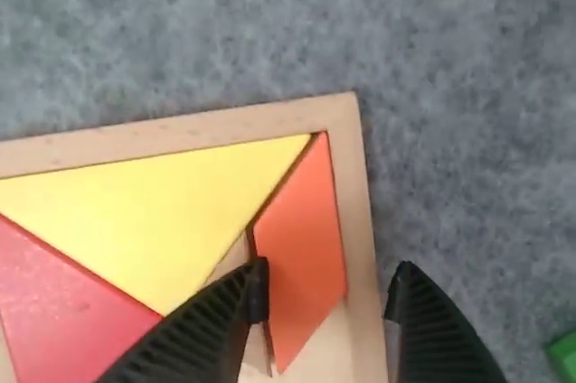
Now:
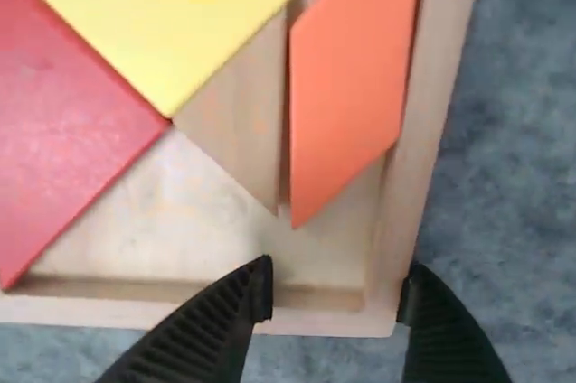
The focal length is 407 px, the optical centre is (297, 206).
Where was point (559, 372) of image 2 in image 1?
out of view
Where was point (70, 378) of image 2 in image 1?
out of view
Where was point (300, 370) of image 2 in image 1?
out of view
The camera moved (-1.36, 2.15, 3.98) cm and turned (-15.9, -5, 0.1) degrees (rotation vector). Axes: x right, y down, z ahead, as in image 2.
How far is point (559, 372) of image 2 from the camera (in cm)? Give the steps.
Same point in image 1: out of view, so can't triangulate
Depth ≈ 13.3 cm
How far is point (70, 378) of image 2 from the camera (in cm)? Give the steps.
Same point in image 1: out of view, so can't triangulate
Depth ≈ 13.7 cm
